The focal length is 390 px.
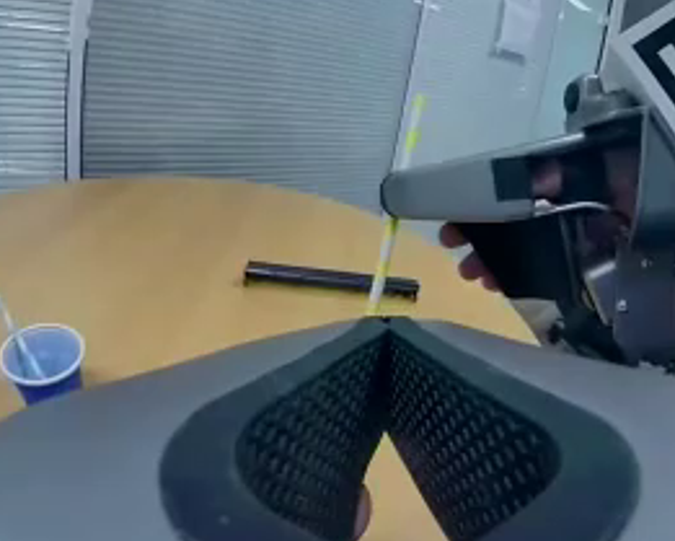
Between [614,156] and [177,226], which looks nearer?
[614,156]

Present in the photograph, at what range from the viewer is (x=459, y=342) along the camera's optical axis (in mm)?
106

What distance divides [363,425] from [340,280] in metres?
0.500

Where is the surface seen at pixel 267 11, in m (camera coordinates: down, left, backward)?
(-0.712, 0.220, -0.933)

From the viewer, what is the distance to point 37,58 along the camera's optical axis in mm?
725

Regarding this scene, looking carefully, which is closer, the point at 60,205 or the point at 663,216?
the point at 663,216

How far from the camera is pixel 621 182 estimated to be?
0.473ft

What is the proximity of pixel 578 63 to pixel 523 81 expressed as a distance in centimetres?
74.9

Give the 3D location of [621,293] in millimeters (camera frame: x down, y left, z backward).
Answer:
(19, -127, -158)

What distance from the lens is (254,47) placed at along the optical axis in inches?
38.56

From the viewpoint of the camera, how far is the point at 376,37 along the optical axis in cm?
115.7

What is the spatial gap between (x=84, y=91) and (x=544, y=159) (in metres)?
1.062

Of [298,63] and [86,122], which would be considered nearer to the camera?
[86,122]

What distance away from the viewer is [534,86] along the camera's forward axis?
1.822 meters

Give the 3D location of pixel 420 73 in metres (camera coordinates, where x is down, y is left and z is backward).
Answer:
(-0.745, -0.319, -1.346)

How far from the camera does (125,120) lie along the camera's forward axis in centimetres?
92.3

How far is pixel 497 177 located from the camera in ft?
0.525

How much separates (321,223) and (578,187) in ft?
2.294

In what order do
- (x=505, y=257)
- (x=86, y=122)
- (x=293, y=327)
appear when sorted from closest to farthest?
(x=505, y=257)
(x=293, y=327)
(x=86, y=122)

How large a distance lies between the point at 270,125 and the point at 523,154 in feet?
3.640

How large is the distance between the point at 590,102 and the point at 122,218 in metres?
0.766

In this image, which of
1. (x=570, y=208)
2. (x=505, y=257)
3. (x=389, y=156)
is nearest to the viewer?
(x=570, y=208)

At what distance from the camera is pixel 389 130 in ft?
4.640
